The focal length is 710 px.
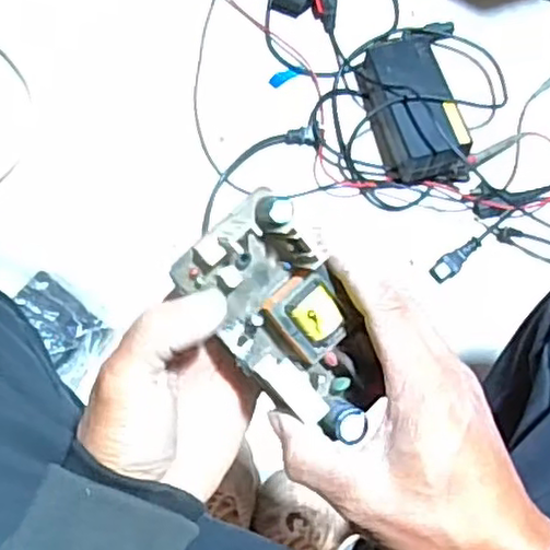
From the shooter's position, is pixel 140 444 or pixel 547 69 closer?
pixel 140 444

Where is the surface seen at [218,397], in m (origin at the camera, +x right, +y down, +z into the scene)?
(-0.030, 0.065, 0.379)

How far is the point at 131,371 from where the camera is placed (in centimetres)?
31.4

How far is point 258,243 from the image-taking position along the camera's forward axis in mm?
351

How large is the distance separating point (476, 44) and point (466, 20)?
0.04 meters

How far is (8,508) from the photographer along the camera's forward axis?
365 millimetres

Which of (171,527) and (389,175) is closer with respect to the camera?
(171,527)

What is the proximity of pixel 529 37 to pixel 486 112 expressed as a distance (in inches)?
4.74

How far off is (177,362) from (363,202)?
52.9cm

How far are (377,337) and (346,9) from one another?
690 mm

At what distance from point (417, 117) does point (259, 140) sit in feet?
0.63

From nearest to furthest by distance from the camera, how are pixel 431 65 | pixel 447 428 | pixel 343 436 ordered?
1. pixel 447 428
2. pixel 343 436
3. pixel 431 65

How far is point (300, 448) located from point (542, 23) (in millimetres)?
774

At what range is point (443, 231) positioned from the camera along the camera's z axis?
84.5cm

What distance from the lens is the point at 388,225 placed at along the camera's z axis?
2.771 feet

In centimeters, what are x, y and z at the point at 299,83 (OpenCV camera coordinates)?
(3.0, -24.0, 87.5)

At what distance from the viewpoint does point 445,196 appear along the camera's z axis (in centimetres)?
85.6

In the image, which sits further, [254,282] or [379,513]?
[254,282]

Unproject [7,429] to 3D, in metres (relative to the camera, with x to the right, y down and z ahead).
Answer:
(-0.142, 0.081, 0.379)

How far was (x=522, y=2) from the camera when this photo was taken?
918 millimetres

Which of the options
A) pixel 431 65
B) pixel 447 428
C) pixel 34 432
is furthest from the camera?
pixel 431 65

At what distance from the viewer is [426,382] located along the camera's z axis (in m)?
0.32

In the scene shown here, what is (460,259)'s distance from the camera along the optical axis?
82.7 cm
